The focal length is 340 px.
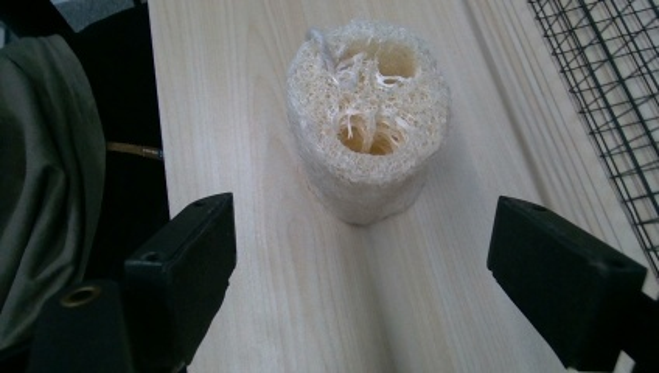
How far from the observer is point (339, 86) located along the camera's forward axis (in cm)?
11.6

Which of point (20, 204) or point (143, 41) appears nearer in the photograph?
point (20, 204)

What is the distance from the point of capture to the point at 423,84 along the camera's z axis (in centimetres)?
12.0

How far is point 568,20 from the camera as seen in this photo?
206 millimetres

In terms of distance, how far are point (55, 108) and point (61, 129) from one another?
2.4 centimetres

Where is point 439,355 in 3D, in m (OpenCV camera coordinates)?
(0.055, 0.085, 0.169)

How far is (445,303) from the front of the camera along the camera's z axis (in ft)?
0.572

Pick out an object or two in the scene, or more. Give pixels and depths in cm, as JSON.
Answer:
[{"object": "dark cloth", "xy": [47, 179], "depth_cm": 25.6}, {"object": "loofah", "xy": [367, 117], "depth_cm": 11.7}]

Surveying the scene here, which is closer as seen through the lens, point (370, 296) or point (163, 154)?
point (370, 296)

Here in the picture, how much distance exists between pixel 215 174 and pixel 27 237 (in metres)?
0.163

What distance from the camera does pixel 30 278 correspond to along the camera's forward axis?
0.240m

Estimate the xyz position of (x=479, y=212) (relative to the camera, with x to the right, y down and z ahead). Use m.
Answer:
(0.082, 0.014, 0.184)

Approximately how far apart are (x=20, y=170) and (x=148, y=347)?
0.277 meters

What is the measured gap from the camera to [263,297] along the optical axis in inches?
7.20

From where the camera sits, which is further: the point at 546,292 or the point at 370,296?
the point at 370,296

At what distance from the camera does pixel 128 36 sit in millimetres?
344

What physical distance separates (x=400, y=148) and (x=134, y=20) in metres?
0.362

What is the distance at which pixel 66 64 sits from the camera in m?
0.326
